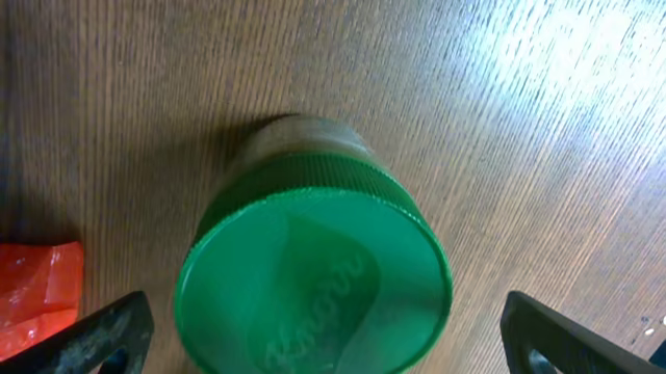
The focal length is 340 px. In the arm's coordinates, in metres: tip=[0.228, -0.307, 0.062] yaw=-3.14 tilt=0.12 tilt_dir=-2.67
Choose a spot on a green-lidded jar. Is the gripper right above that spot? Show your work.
Green-lidded jar: pixel (315, 287)
Spot straight below the gripper: (329, 309)
Error right in the image ≈ -0.004 m
Error up in the image ≈ 0.017 m
Image right, in the arm's axes = (cos(yaw), sin(yaw)) = (cos(-3.14), sin(-3.14)) = (-1.000, -0.002)
Image up, in the arm's axes = (-sin(yaw), cos(yaw)) = (0.002, -1.000)
Move = error right · image right + error up · image up = -0.004 · (-1.000, -0.002) + 0.017 · (0.002, -1.000) = (0.004, -0.017) m
Target = tip + move = (0.228, -0.307) + (0.004, -0.017) = (0.232, -0.324) m
Distance to move = √(0.004² + (-0.017)²) = 0.017 m
Lined up (within 0.02 m)? 0.017 < 0.02, so yes
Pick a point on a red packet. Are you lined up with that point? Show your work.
Red packet: pixel (40, 269)
Spot straight below the gripper: (329, 309)
Error right in the image ≈ -0.118 m
Error up in the image ≈ -0.019 m, after correcting for the viewing angle (in raw pixels, the point is above the landing spot)
Image right, in the arm's axes = (cos(yaw), sin(yaw)) = (cos(-3.14), sin(-3.14)) = (-1.000, -0.002)
Image up, in the arm's axes = (-sin(yaw), cos(yaw)) = (0.002, -1.000)
Move = error right · image right + error up · image up = -0.118 · (-1.000, -0.002) + (-0.019) · (0.002, -1.000) = (0.118, 0.019) m
Target = tip + move = (0.228, -0.307) + (0.118, 0.019) = (0.346, -0.288) m
Distance to move = √(0.118² + 0.019²) = 0.120 m
Lined up (within 0.02 m)? 0.120 ≥ 0.02, so no
